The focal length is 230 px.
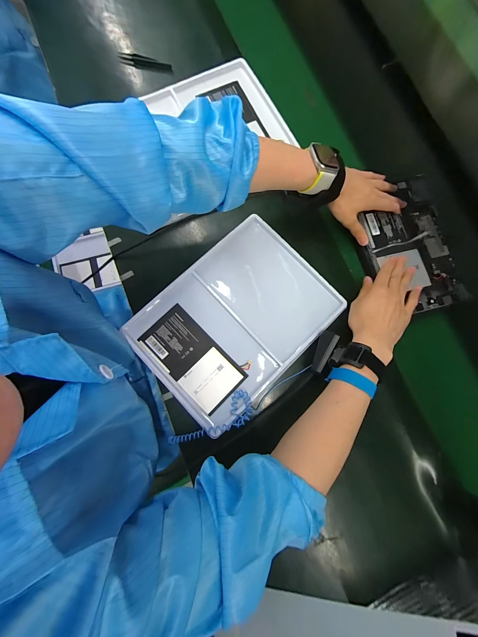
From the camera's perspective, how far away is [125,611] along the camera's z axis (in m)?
0.156

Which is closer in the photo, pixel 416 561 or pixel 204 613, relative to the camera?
pixel 204 613

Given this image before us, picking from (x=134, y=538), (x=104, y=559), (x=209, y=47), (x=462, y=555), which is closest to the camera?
(x=104, y=559)

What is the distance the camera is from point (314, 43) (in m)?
0.694

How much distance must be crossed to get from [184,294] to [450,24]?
3.745 feet

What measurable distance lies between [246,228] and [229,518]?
0.408 metres

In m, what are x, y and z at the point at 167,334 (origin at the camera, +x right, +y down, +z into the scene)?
(-0.122, 0.028, 0.394)

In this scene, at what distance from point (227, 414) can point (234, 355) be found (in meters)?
0.095

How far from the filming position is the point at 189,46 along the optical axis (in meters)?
0.508

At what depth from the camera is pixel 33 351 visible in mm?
181

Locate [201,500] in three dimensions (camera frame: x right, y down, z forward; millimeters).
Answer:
(-37, 180, 229)

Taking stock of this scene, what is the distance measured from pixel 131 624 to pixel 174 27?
0.937 meters

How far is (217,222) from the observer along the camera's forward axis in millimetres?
444

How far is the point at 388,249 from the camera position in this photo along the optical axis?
1.380 ft

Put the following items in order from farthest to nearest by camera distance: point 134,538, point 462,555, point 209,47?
point 209,47 → point 462,555 → point 134,538

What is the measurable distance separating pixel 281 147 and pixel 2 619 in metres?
0.455

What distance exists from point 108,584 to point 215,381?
0.243m

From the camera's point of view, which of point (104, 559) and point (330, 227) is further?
point (330, 227)

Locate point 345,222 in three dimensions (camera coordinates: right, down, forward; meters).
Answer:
(0.181, -0.162, 0.394)

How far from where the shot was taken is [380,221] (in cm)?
43.2

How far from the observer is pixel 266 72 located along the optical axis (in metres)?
0.549

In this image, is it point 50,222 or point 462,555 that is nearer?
point 50,222

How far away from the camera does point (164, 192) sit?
0.231m
